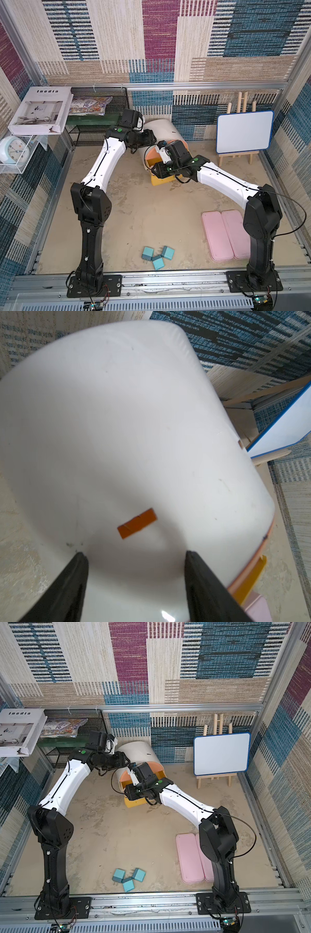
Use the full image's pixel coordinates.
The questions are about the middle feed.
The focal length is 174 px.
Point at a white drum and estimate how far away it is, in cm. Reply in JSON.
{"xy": [111, 433], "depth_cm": 9.9}
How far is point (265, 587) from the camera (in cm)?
46.7
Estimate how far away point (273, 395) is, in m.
0.592
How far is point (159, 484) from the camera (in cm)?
10.0
